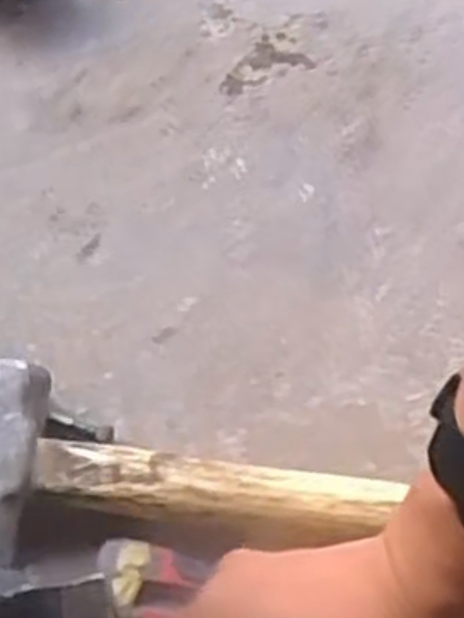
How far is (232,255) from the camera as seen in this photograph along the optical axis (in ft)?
1.983

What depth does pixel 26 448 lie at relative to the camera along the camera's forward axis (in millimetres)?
501

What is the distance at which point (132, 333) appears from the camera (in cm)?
57.4

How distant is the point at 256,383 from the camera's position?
1.854 feet

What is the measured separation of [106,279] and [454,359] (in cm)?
19.3

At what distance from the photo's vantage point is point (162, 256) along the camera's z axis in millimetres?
600

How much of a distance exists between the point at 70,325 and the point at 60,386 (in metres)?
0.037

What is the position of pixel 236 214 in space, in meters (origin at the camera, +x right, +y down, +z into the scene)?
(0.003, -0.056, 0.619)

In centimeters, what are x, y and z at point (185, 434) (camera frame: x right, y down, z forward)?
(-2.5, 6.3, 54.9)

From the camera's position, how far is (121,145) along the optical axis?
0.637m

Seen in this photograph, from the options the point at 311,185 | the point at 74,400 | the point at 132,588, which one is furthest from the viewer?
the point at 311,185

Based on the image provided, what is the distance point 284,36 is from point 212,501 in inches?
12.68

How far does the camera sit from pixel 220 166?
0.632 m

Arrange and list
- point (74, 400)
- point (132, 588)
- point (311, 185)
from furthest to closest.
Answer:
point (311, 185), point (74, 400), point (132, 588)

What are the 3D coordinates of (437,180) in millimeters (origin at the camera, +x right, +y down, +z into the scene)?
(122, -78, 630)

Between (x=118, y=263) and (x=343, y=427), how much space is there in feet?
0.503

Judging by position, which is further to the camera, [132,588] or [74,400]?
[74,400]

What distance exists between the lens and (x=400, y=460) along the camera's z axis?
0.548m

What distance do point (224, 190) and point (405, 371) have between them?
15.1 centimetres

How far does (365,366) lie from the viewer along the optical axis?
0.572 metres

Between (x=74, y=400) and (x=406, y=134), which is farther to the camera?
(x=406, y=134)

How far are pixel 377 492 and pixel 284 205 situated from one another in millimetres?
188
